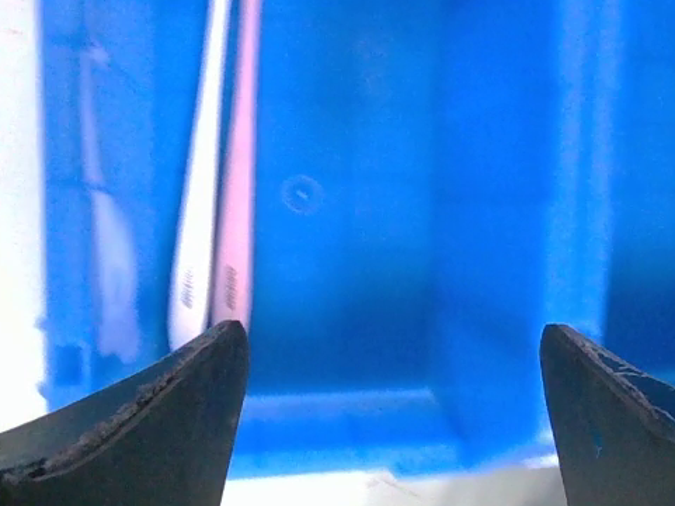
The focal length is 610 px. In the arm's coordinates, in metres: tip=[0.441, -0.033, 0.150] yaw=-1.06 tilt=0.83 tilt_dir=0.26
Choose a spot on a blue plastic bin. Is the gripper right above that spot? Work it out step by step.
Blue plastic bin: pixel (581, 118)
Going straight down, the gripper lands at: (316, 285)
Gap right in the picture: about 0.073 m
Gap up in the picture: about 0.063 m
Picture right, in the arm's axes = (cos(yaw), sin(yaw)) = (cos(-1.06), sin(-1.06)) = (0.489, -0.872)
Picture up, in the arm's axes = (-sin(yaw), cos(yaw)) = (0.872, 0.489)
Move = gap right * picture right + gap up * picture up = 0.073 * (0.489, -0.872) + 0.063 * (0.872, 0.489) = (0.091, -0.033) m
Goal = tip + move = (0.441, -0.033) + (0.091, -0.033) = (0.532, -0.066) m
Distance to move = sqrt(0.091^2 + (-0.033)^2) = 0.097 m
Lined up (within 0.02 m)? 0.097 >= 0.02, so no
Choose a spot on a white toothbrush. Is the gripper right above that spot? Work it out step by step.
White toothbrush: pixel (198, 210)
Going straight down, the gripper lands at: (316, 285)
Gap right in the picture: about -0.052 m
Gap up in the picture: about 0.035 m
Picture right, in the arm's axes = (cos(yaw), sin(yaw)) = (cos(-1.06), sin(-1.06)) = (0.489, -0.872)
Picture up, in the arm's axes = (-sin(yaw), cos(yaw)) = (0.872, 0.489)
Move = gap right * picture right + gap up * picture up = -0.052 * (0.489, -0.872) + 0.035 * (0.872, 0.489) = (0.005, 0.062) m
Goal = tip + move = (0.441, -0.033) + (0.005, 0.062) = (0.446, 0.029) m
Distance to move = sqrt(0.005^2 + 0.062^2) = 0.062 m
Lined up (within 0.02 m)? 0.062 >= 0.02, so no
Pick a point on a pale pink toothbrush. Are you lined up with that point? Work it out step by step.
Pale pink toothbrush: pixel (235, 222)
Going straight down, the gripper lands at: (316, 285)
Gap right in the picture: about -0.036 m
Gap up in the picture: about 0.029 m
Picture right, in the arm's axes = (cos(yaw), sin(yaw)) = (cos(-1.06), sin(-1.06)) = (0.489, -0.872)
Picture up, in the arm's axes = (-sin(yaw), cos(yaw)) = (0.872, 0.489)
Move = gap right * picture right + gap up * picture up = -0.036 * (0.489, -0.872) + 0.029 * (0.872, 0.489) = (0.008, 0.046) m
Goal = tip + move = (0.441, -0.033) + (0.008, 0.046) = (0.449, 0.013) m
Distance to move = sqrt(0.008^2 + 0.046^2) = 0.047 m
Lined up (within 0.02 m)? 0.047 >= 0.02, so no
